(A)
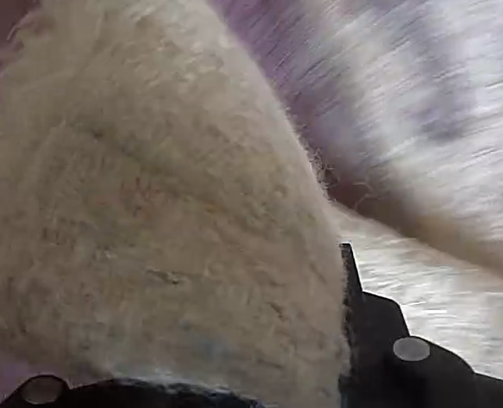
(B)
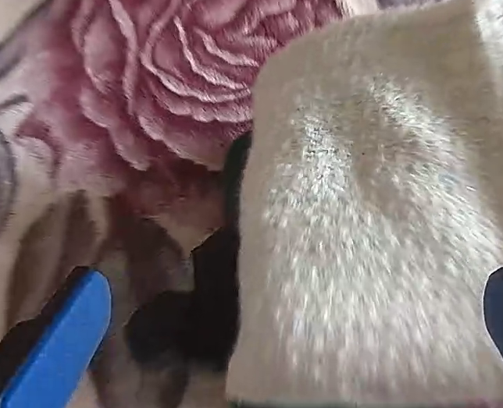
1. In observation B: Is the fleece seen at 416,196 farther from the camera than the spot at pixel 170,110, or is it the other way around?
spot at pixel 170,110
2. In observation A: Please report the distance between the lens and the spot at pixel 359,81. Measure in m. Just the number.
0.267
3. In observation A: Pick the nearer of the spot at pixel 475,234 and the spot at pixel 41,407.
spot at pixel 41,407
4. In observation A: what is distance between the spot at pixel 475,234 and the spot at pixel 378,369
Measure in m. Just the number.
0.191
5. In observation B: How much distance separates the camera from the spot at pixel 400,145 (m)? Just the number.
0.309
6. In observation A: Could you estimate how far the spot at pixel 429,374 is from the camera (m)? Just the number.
0.076
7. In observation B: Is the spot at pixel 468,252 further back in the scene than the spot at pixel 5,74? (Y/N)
N
